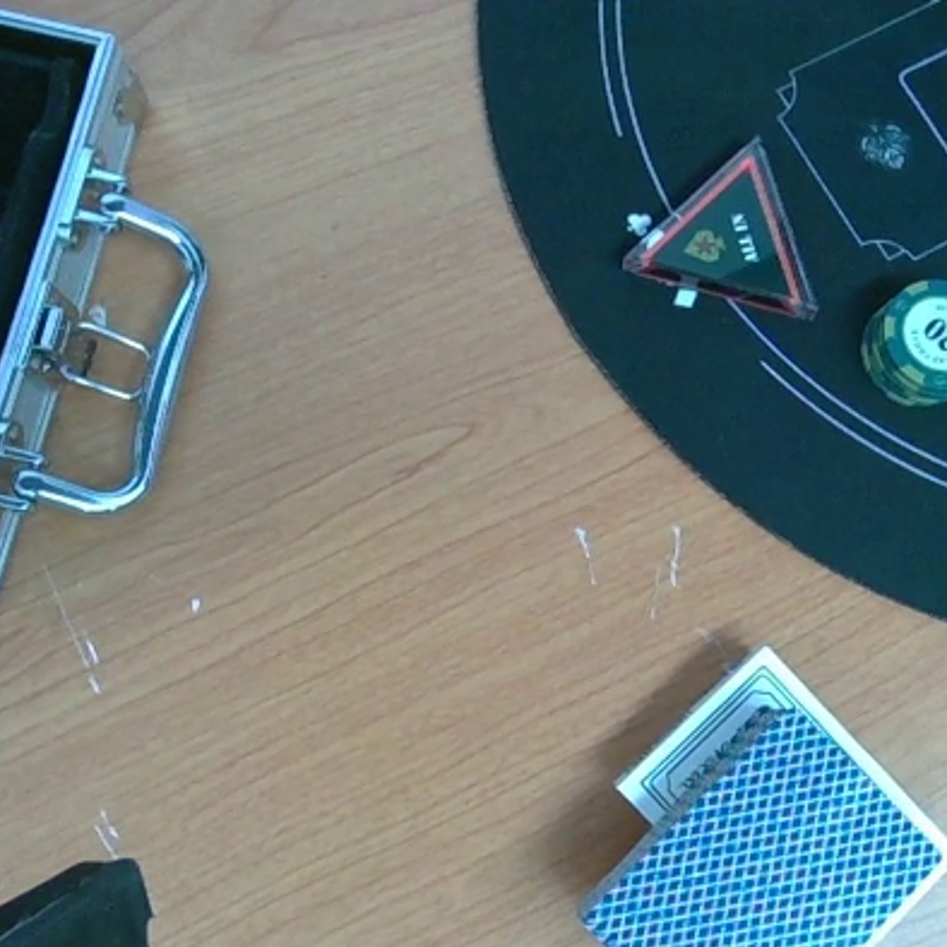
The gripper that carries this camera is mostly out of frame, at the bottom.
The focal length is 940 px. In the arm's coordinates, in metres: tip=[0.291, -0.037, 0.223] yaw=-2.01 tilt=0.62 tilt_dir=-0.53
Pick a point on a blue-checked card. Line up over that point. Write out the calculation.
Blue-checked card: at (784, 854)
Going straight down, the gripper lands at: (538, 806)
Offset right in the picture ~ 0.071 m
Offset up in the picture ~ -0.012 m
Picture right, in the arm's axes = (cos(yaw), sin(yaw)) = (cos(-2.01), sin(-2.01)) = (-0.425, -0.905)
Picture up, in the arm's axes = (-sin(yaw), cos(yaw)) = (0.905, -0.425)
Move = offset right * picture right + offset up * picture up = 0.071 * (-0.425, -0.905) + (-0.012) * (0.905, -0.425) = (-0.041, -0.059) m
Target = tip + move = (0.291, -0.037) + (-0.041, -0.059) = (0.250, -0.096) m
Distance to move = sqrt((-0.041)**2 + (-0.059)**2) = 0.072 m
Lined up already (within 0.02 m)? 0.072 >= 0.02, so no
